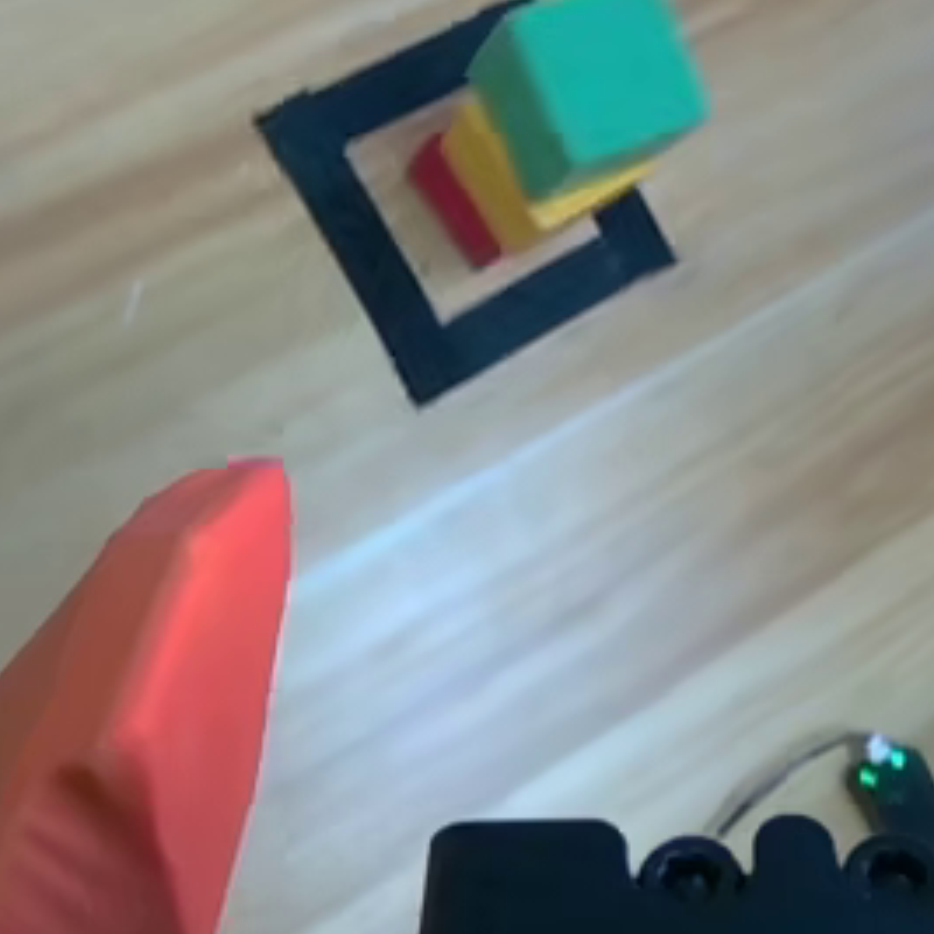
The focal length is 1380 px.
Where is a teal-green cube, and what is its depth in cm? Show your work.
Position in the image: (585, 78)
Edge pixels: (495, 118), (684, 44)
Size in the image = sqrt((684 - 495)^2 + (118 - 44)^2) = 203 px
Real size: about 5.0 cm
Distance = focal length * real size / size in the image = 1380 * 5.0 / 203 = 34.0 cm
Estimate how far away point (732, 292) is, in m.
0.467
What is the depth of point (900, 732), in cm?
47.0
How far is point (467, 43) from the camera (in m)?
0.446
